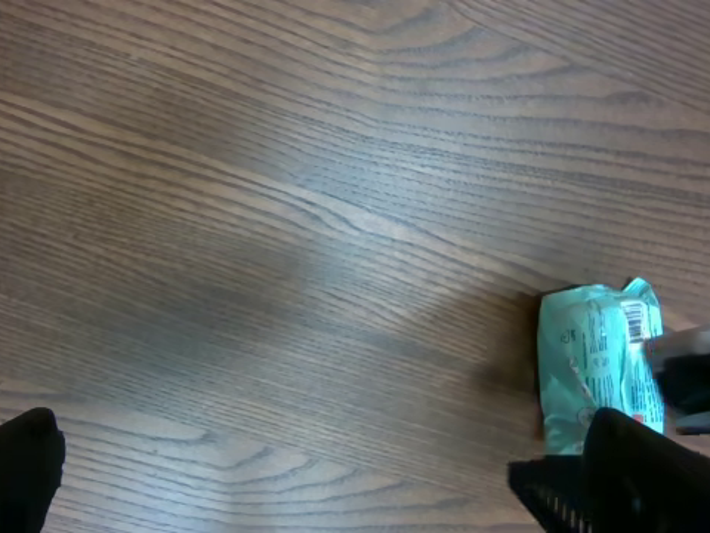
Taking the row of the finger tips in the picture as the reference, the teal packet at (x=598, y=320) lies above it.
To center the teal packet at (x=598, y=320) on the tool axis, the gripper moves 17.2 cm right and 7.5 cm down.
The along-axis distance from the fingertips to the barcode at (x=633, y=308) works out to 17.3 cm.
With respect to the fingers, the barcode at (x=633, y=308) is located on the right.
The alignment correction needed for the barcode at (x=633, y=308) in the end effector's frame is 19.8 cm right and 7.3 cm down.
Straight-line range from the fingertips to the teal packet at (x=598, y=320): 24.8 cm.
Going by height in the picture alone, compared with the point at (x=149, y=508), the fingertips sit higher.
